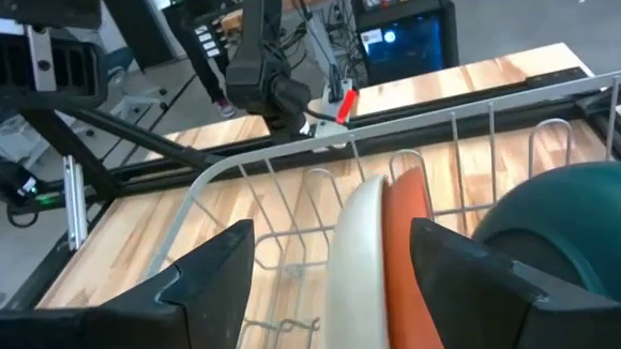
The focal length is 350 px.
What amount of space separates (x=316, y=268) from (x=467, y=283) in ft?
1.010

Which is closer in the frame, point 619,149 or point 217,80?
point 619,149

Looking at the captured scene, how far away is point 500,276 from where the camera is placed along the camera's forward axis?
0.224ft

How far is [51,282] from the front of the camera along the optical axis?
0.513m

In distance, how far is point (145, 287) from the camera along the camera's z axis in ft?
0.214

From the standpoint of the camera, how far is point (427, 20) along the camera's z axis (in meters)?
1.743

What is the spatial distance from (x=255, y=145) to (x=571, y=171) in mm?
450

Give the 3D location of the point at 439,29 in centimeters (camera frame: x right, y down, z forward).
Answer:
(64.9, -73.0, 174.7)

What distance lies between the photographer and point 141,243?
1.674 ft

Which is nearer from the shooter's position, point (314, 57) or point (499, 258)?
point (499, 258)

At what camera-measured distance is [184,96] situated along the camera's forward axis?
3.202 meters

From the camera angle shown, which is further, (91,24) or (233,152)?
(233,152)

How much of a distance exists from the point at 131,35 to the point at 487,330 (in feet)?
13.472

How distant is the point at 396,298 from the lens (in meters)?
0.118

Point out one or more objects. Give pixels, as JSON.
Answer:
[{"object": "orange dish", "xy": [403, 254]}]

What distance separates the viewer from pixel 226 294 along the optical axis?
7.9 centimetres

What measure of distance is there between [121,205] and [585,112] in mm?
696

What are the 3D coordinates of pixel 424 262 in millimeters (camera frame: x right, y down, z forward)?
(31, 24, 95)
